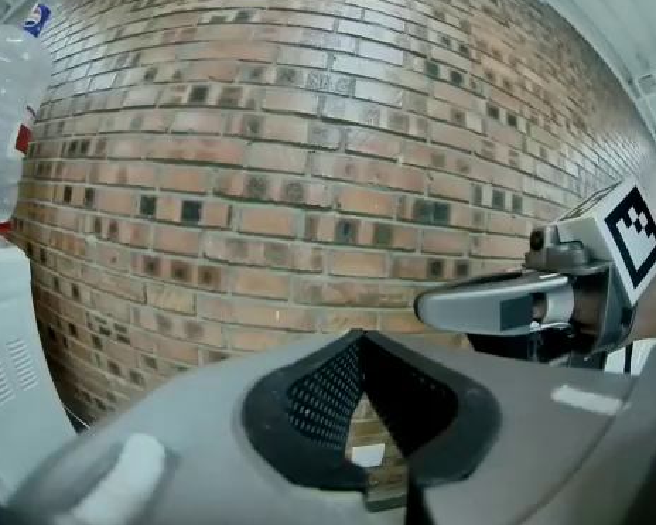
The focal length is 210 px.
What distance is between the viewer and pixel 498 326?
0.353 ft

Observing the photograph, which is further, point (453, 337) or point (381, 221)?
point (453, 337)

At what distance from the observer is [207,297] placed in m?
0.408

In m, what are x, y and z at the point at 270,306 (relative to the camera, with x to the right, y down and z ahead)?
(-0.111, 0.086, 0.416)

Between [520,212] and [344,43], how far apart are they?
2.023ft

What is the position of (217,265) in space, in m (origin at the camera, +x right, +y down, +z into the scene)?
(-0.213, 0.010, 0.398)

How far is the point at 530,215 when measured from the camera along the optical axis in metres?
0.420

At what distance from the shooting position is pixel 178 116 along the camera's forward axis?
13.40 inches

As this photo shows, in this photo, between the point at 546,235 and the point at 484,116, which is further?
the point at 484,116

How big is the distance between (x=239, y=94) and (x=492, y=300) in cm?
51.3

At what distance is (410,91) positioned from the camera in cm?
35.3

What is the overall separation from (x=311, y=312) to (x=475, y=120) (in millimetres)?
583

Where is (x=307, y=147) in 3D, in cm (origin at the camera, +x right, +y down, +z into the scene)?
(-4.4, -21.6, 37.0)

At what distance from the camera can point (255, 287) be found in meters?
0.409

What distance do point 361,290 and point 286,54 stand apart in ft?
1.730

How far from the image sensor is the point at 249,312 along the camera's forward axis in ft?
1.365

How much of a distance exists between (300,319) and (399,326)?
206 mm

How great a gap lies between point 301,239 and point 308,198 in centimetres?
7.8

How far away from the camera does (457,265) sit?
0.427 metres

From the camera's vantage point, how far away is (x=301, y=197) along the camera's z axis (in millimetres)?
384
